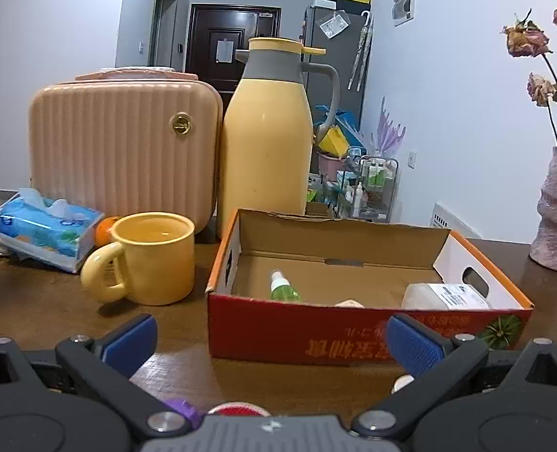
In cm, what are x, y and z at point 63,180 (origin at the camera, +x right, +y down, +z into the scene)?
(-32.8, -7.0, 47.8)

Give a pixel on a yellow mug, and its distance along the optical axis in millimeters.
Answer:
(152, 258), 353 millimeters

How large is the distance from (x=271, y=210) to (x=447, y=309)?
0.961ft

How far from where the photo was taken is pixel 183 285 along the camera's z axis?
391mm

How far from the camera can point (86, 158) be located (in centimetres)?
47.1

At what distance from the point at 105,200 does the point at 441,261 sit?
1.689 feet

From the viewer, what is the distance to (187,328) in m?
0.348

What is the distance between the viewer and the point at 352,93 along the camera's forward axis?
290.8 cm

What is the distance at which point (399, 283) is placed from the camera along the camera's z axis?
48.2 cm

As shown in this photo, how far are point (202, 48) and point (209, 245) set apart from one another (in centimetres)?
450.8

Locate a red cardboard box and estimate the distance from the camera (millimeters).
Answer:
(367, 333), 298 millimeters

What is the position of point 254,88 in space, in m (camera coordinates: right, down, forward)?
(-0.033, -0.193, 0.481)

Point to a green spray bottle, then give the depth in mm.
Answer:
(283,287), 389 mm

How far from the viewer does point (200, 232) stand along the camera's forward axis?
1.893 ft

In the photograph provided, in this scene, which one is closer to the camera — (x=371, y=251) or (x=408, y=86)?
(x=371, y=251)

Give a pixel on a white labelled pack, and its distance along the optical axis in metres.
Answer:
[443, 296], 0.336 metres

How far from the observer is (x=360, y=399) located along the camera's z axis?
0.277 m

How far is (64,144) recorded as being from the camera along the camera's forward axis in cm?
45.9

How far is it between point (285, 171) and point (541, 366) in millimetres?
458

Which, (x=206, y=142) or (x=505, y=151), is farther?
(x=505, y=151)
